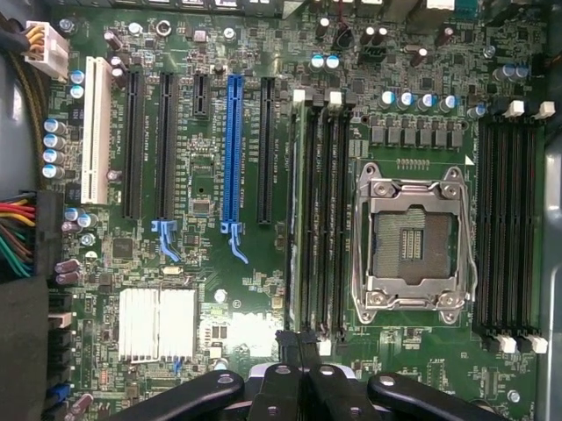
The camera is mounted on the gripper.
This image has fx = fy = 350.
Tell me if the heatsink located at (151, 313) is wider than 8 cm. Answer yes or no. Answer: no
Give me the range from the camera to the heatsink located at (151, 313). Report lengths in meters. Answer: Approximately 0.209 m.
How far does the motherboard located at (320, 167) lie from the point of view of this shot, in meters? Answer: About 0.222 m from the camera.
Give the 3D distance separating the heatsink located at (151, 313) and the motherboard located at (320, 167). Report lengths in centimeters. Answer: Roughly 13.9 cm in a straight line.
